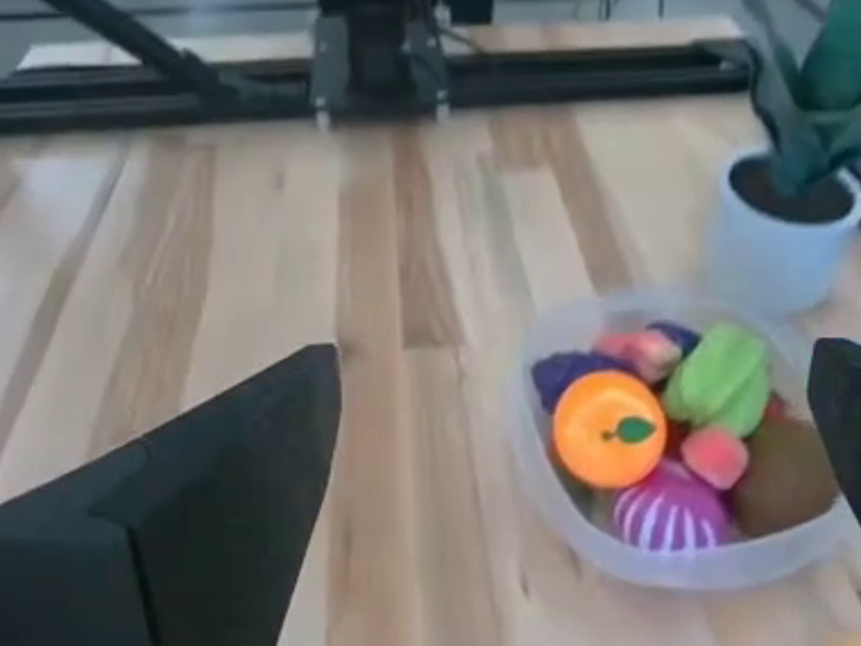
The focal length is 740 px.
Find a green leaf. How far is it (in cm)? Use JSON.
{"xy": [850, 64], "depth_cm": 39.4}
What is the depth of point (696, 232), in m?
0.56
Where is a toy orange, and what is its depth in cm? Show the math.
Position in the image: (608, 422)
Edges: (609, 370), (609, 488)
Size in the image = 488 - 370 = 118 px
True size ≈ 5.3 cm
Depth = focal length × true size / size in the image = 740 × 5.3 / 118 = 33.2 cm
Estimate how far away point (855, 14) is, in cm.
37.2
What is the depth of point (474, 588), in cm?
34.8
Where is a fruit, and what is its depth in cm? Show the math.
Position in the image: (669, 513)
Edges: (637, 545), (711, 489)
Size in the image = √((711 - 637)² + (545 - 489)²) = 93 px
True size ≈ 4.3 cm
Depth = focal length × true size / size in the image = 740 × 4.3 / 93 = 34.2 cm
